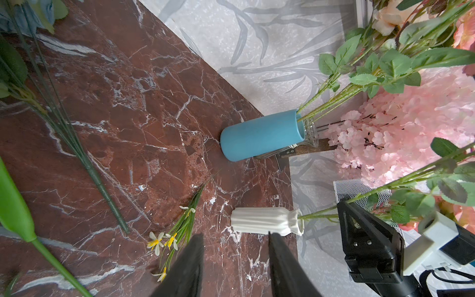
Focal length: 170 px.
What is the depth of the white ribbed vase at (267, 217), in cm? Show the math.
Physical span ≈ 6.4 cm
Edge pixels: (267, 207), (267, 234)
Span in the image = 234 - 207 = 27 px
Distance = focal length · physical span / span in the image = 170 · 6.4 / 27 = 40.3 cm
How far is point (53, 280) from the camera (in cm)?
19.3
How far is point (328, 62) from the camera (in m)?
0.329
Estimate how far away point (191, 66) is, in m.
0.448
